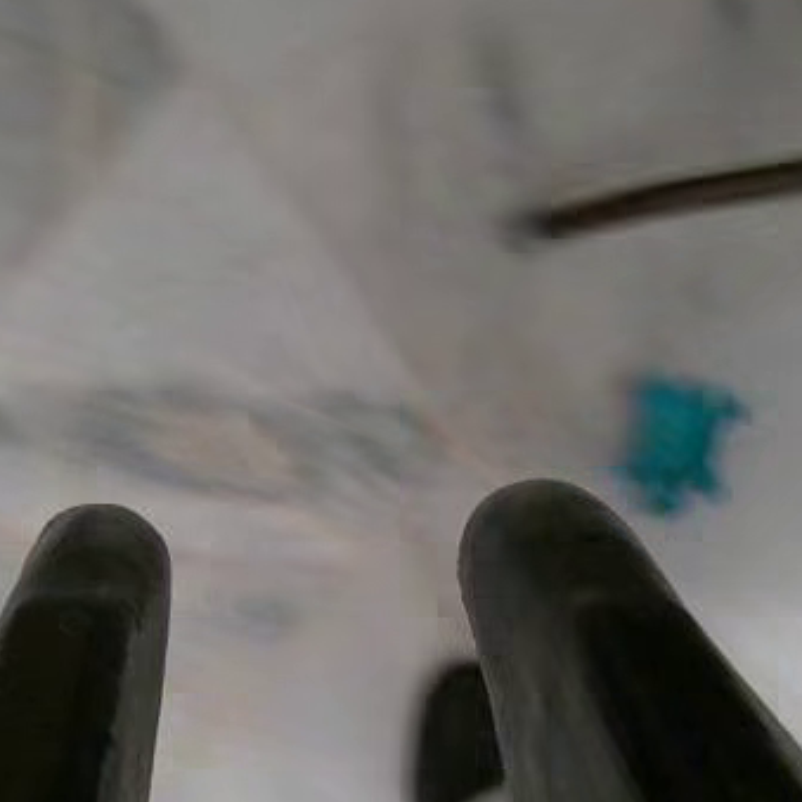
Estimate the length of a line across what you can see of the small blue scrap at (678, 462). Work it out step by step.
True size ≈ 9.5 cm
Edge pixels: (667, 517), (695, 382)
Size in pixels = √((695 - 667)² + (517 - 382)²) = 138 px
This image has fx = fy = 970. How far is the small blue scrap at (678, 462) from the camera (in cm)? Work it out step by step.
Depth = focal length × true size / size in pixels = 970 × 9.5 / 138 = 66.8 cm
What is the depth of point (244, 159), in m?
0.698
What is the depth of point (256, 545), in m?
0.659
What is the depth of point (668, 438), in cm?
65.7
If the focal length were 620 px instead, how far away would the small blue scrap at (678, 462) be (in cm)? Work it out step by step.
Depth = focal length × true size / size in pixels = 620 × 9.5 / 138 = 42.7 cm
